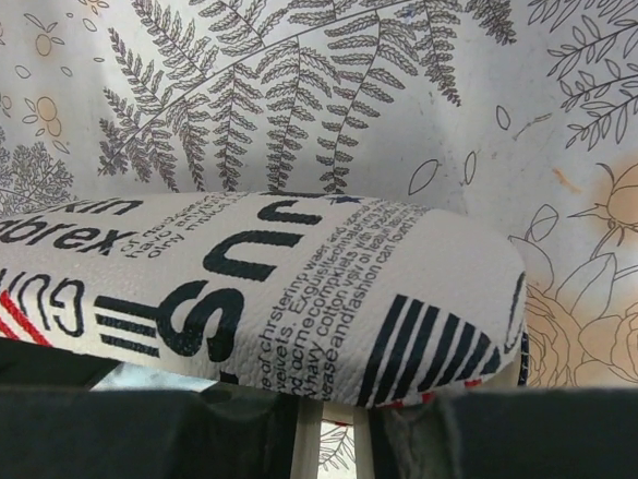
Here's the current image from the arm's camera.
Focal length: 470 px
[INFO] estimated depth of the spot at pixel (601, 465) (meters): 0.029
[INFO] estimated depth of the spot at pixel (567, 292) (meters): 0.124
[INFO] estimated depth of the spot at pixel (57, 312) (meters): 0.089
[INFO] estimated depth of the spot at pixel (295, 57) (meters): 0.143
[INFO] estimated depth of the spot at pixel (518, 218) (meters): 0.125
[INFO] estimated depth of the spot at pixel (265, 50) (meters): 0.146
